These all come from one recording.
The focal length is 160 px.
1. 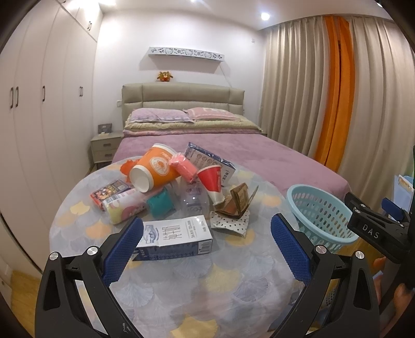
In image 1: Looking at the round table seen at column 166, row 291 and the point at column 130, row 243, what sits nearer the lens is the point at column 130, row 243.
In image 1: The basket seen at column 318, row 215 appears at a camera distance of 473 millimetres.
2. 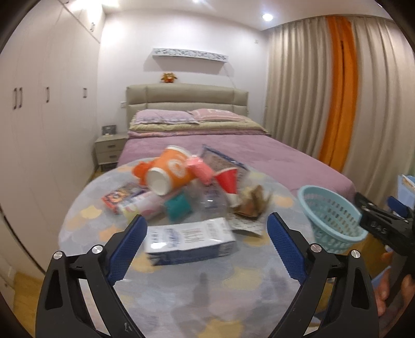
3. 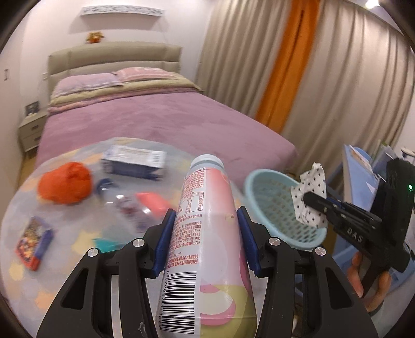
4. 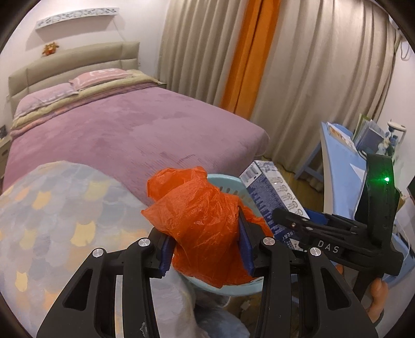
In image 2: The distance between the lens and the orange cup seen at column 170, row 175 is 288 millimetres.
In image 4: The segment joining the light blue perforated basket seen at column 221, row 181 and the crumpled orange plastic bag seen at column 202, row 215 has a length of 288 millimetres.
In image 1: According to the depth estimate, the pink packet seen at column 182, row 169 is 332 millimetres from the camera.
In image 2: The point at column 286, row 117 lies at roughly 2223 millimetres from the camera.
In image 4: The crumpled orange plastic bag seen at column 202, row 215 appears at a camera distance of 95 millimetres.
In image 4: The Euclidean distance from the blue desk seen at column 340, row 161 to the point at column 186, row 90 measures 2102 millimetres.
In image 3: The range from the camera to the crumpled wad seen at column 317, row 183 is 174 millimetres.
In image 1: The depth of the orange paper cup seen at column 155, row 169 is 294 millimetres.
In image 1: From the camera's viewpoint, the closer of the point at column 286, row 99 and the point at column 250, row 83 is the point at column 286, row 99.
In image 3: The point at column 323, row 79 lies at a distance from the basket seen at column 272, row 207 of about 1664 millimetres.
